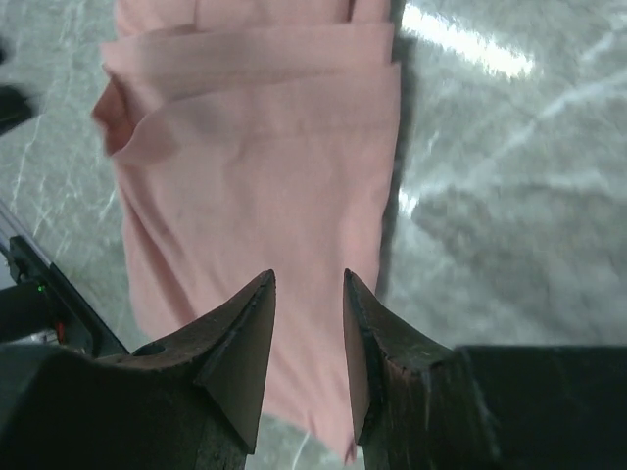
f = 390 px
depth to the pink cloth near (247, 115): 21.1 centimeters
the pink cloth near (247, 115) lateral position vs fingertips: 3.6 centimeters to the left
